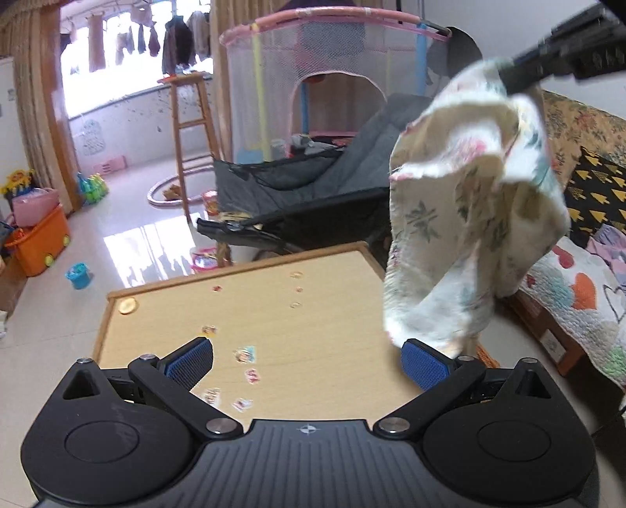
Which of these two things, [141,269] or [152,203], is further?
[152,203]

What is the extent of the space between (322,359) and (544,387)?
298 mm

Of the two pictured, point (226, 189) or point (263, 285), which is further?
point (226, 189)

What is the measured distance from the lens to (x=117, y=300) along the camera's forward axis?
0.442m

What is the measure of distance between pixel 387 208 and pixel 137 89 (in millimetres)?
3923

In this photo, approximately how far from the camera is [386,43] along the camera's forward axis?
3.003ft

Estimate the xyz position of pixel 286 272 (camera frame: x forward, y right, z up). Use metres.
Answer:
(0.493, -0.038, -0.004)

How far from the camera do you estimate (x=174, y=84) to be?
130.1 centimetres

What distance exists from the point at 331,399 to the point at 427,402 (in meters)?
0.258

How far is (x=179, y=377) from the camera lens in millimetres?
102

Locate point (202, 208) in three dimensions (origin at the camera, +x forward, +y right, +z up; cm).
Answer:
(185.7, -71.7, 41.5)

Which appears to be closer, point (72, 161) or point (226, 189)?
point (226, 189)

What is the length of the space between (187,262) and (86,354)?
68.8 cm

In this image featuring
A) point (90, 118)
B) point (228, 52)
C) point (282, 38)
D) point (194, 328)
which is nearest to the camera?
point (194, 328)

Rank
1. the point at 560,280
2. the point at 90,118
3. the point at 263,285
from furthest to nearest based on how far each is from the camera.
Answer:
the point at 90,118
the point at 560,280
the point at 263,285

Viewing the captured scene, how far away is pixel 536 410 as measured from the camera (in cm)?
5.2

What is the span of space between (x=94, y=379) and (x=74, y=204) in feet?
10.345

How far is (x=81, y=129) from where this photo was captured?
274.5cm

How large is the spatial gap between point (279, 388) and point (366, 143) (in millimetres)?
952

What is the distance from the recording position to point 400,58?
3.091 feet

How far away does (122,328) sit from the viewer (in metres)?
0.392

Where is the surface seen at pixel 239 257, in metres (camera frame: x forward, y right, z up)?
(1.289, -0.312, 0.056)

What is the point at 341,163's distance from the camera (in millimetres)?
1052
